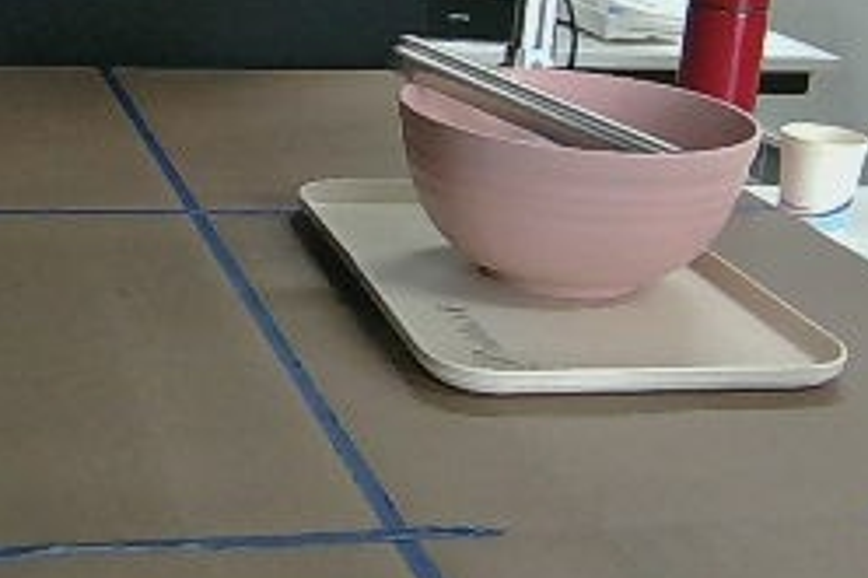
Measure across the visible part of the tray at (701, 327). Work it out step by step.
Physical size ~ 25.5 cm
Edge pixels: (348, 264), (828, 380)
Apparent size = sqrt((828 - 348)**2 + (380 - 264)**2) = 494 px
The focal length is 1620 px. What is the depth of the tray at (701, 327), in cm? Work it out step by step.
Distance from the camera = focal length * physical size / apparent size = 1620 * 25.5 / 494 = 83.6 cm
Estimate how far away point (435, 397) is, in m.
0.744
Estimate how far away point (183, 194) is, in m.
1.042
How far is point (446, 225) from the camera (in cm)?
87.5
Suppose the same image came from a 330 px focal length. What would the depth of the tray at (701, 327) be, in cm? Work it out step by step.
Distance from the camera = focal length * physical size / apparent size = 330 * 25.5 / 494 = 17.0 cm
